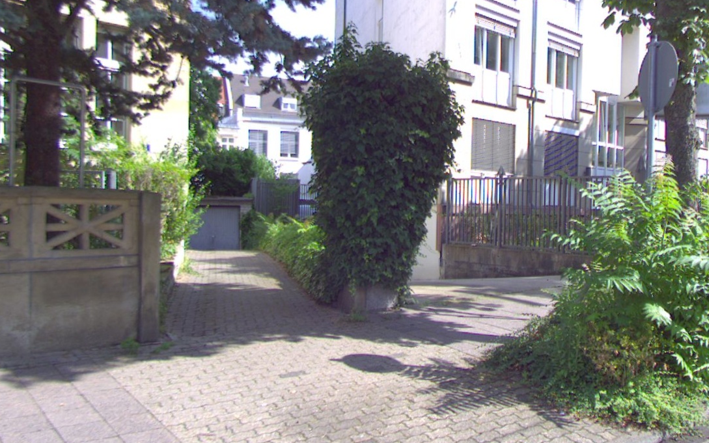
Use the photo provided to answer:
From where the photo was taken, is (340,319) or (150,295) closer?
(150,295)

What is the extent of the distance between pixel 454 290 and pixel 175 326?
4.60 meters

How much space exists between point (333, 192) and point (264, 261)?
6.78 m

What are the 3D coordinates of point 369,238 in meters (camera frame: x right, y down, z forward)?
(0.19, 0.19, 7.77)

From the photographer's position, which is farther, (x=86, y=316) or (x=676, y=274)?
(x=86, y=316)

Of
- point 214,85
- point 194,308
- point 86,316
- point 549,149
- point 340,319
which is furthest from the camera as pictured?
point 214,85

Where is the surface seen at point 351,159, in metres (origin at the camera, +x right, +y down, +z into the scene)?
(-0.03, -0.72, 7.79)

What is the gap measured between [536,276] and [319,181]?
6905 mm

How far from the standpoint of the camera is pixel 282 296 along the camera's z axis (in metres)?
9.25

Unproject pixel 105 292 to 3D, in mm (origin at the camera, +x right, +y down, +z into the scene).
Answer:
(-2261, 626, 6149)

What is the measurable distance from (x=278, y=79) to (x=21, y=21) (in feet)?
11.2

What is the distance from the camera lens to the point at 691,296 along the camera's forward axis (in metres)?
5.07

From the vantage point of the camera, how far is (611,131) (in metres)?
26.7

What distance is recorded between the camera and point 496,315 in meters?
8.04

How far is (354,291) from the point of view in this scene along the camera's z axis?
772 centimetres

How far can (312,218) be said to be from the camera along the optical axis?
855 centimetres

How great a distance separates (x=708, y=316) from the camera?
4.97 metres

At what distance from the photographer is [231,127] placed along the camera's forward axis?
55631mm

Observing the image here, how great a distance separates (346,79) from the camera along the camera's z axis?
7.71 m

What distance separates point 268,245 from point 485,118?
730cm

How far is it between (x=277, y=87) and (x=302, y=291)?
11.2 ft

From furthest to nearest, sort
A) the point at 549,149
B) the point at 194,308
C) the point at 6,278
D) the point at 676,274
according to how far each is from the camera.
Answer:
the point at 549,149, the point at 194,308, the point at 6,278, the point at 676,274

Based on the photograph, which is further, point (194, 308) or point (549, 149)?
point (549, 149)
